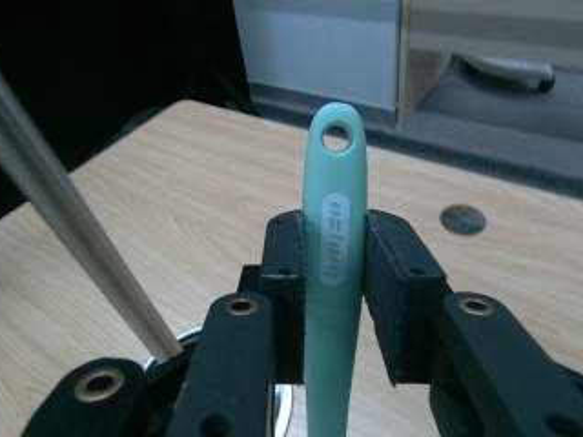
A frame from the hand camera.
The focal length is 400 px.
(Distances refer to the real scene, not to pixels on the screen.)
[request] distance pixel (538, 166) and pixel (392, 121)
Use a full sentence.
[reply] Going straight from pixel (538, 166) to pixel (392, 121) covers 0.56 m.
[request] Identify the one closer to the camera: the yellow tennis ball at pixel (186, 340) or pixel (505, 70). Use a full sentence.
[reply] I can't spot any yellow tennis ball.
